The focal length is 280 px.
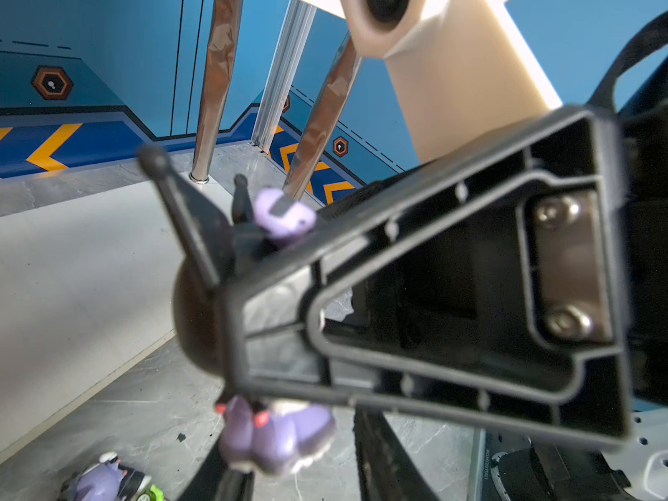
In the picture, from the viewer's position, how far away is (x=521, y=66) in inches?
3.36

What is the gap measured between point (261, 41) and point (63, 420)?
2.245 feet

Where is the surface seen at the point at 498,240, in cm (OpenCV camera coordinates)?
(3.6, -0.2, 6.6)

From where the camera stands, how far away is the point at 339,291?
49 millimetres

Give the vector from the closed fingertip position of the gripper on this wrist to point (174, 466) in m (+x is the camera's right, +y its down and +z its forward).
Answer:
(-0.141, 0.141, 0.160)

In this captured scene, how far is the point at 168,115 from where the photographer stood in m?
0.519

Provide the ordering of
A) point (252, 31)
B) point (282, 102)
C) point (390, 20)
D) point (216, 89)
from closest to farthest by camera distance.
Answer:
point (390, 20)
point (216, 89)
point (252, 31)
point (282, 102)

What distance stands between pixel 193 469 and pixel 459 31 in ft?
1.168

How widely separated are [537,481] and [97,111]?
76.6 centimetres

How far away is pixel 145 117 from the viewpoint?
483mm

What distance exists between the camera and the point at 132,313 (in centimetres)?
25.8

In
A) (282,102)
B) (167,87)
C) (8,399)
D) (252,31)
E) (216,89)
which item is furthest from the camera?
(282,102)

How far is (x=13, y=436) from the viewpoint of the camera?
0.173 meters

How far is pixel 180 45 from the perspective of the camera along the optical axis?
457 millimetres

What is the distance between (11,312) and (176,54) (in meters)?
0.446

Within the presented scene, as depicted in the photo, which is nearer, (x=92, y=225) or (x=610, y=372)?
(x=610, y=372)

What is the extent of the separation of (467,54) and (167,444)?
1.161 ft

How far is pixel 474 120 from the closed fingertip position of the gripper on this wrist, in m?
0.107

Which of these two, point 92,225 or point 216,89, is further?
point 216,89

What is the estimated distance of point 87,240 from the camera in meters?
0.280

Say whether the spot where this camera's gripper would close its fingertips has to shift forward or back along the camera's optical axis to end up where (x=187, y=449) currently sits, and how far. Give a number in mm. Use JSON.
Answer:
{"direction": "forward", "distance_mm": 173}

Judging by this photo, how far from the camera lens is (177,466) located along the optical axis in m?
0.256

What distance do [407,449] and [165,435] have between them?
0.982 feet

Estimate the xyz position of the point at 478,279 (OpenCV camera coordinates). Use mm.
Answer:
(34, 6, 70)

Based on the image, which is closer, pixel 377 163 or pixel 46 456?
pixel 46 456

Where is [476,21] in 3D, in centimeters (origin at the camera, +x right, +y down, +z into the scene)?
(4.1, -6.3, 8.6)

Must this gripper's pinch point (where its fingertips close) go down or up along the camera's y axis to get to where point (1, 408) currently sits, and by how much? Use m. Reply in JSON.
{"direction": "down", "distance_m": 0.055}
